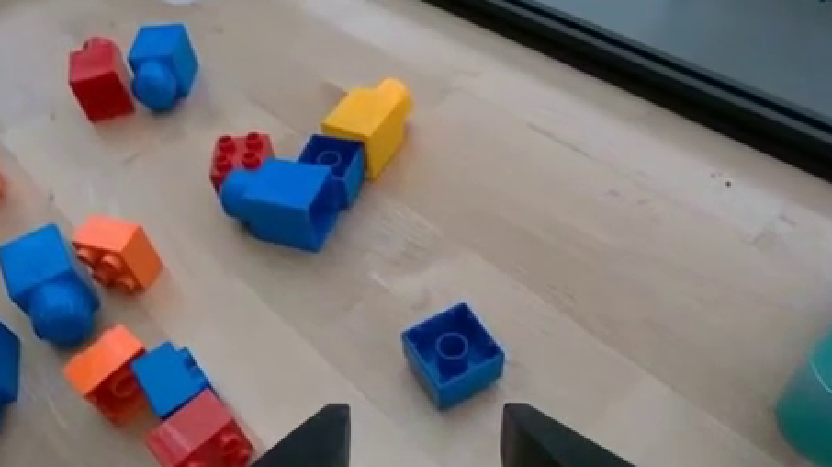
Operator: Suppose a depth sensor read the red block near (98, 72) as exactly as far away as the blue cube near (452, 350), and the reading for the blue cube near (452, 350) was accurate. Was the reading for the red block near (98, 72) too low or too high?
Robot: too low
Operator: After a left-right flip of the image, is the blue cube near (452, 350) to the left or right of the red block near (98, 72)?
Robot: left
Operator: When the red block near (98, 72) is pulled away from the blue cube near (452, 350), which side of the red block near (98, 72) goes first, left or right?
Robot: left
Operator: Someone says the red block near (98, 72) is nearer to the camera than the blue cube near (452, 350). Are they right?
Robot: no
